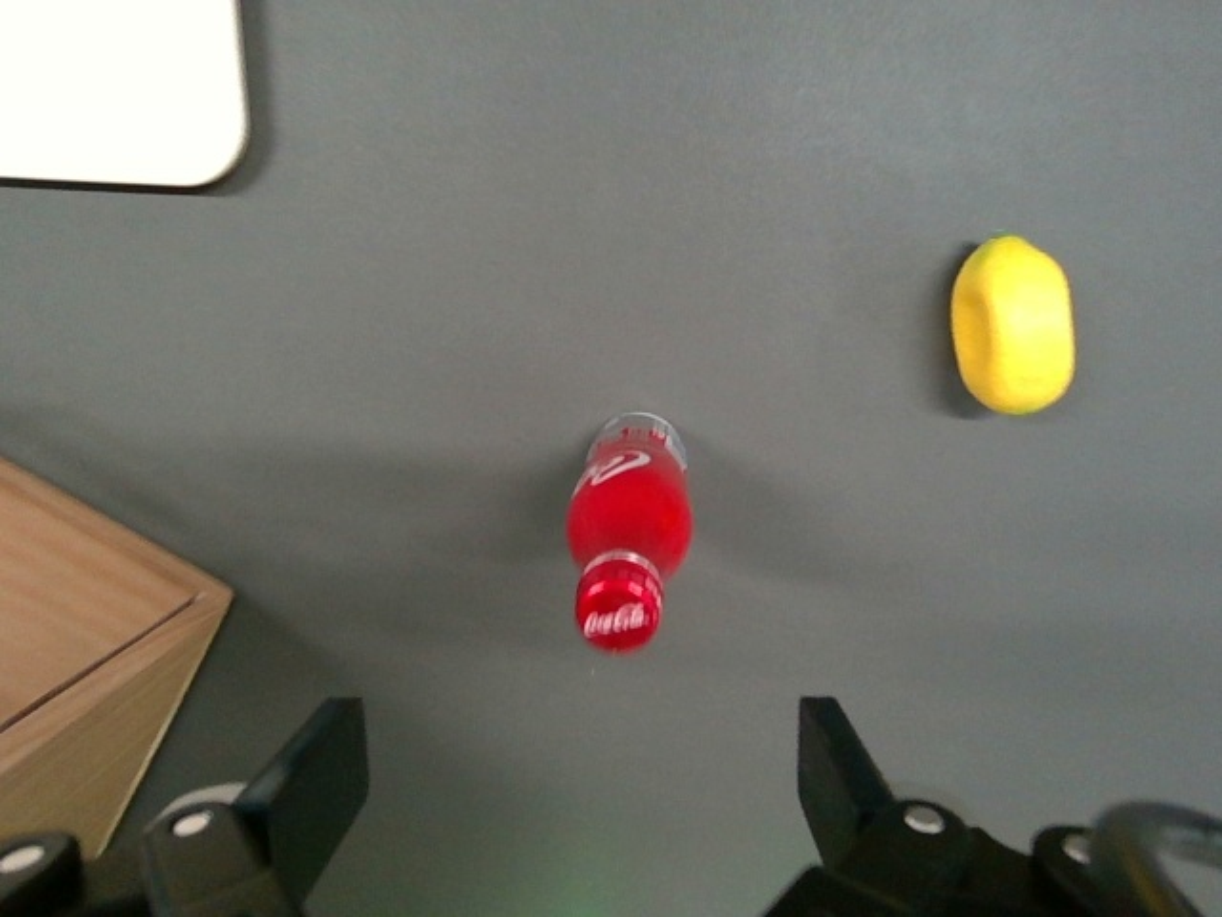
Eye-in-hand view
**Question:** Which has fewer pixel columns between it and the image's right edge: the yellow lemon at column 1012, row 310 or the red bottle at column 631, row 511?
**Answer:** the yellow lemon

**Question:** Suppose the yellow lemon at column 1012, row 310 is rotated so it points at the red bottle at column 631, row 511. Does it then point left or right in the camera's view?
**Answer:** left

